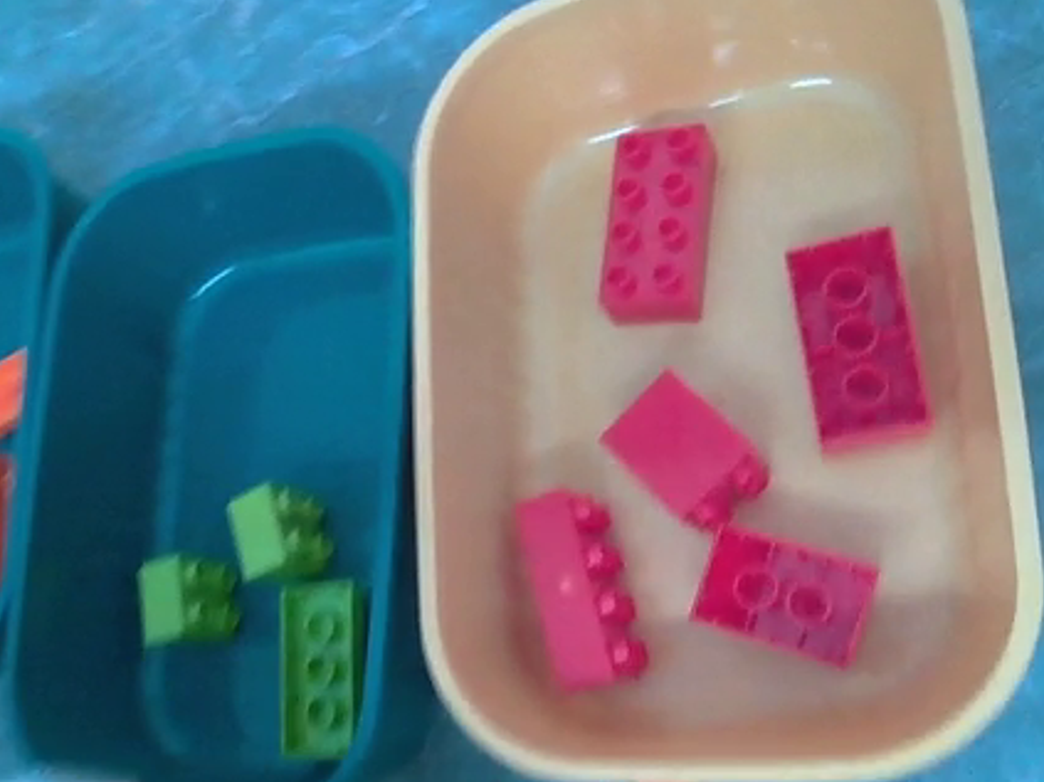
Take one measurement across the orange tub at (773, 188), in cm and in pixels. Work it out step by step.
Physical size ≈ 16.6 cm
Edges: (414, 381), (1015, 360)
Size in pixels = √((1015 - 414)² + (381 - 360)²) = 601 px
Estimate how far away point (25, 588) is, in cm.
36.4
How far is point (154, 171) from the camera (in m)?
0.369
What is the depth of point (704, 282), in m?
0.333
